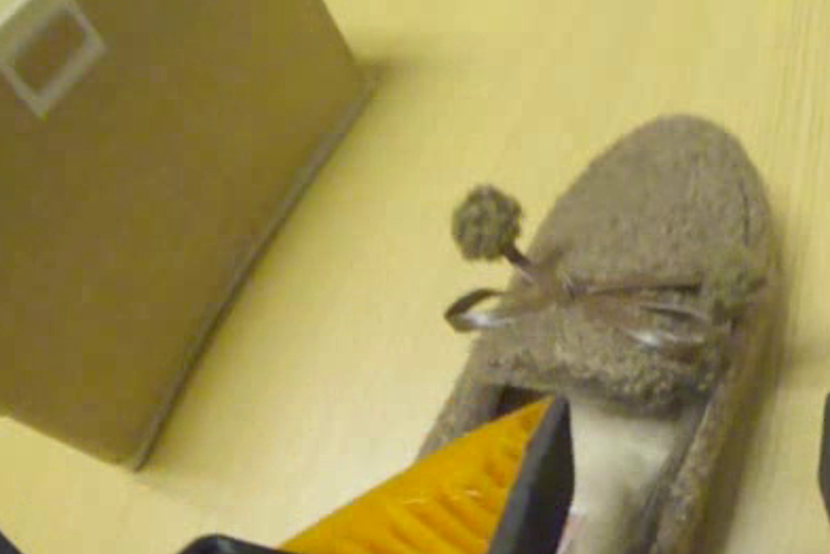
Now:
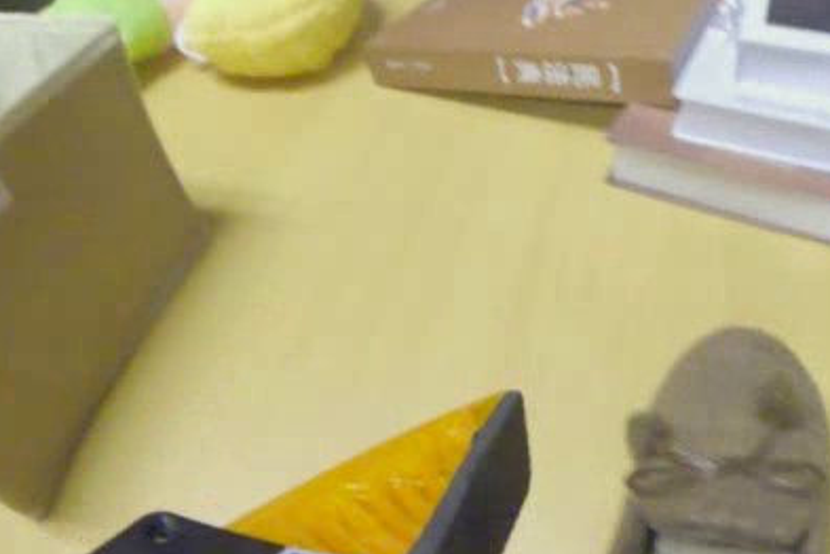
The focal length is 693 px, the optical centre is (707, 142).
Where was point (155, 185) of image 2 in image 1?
[304, 24]
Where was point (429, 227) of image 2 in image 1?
[647, 62]
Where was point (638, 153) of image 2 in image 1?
out of view
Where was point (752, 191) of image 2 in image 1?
out of view
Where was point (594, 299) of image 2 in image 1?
out of view
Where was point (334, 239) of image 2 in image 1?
[528, 81]
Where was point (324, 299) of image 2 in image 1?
[516, 149]
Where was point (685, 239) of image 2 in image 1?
out of view
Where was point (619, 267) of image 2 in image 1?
out of view
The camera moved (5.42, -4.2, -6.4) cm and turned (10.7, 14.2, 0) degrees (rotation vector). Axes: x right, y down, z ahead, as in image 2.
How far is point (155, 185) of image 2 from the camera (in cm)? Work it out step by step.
In image 1: (304, 24)
Lens distortion: too large to triangulate
Depth by eye ≈ 31.0 cm
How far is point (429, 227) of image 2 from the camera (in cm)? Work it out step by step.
In image 1: (647, 62)
Lens distortion: too large to triangulate
Depth by eye ≈ 39.8 cm
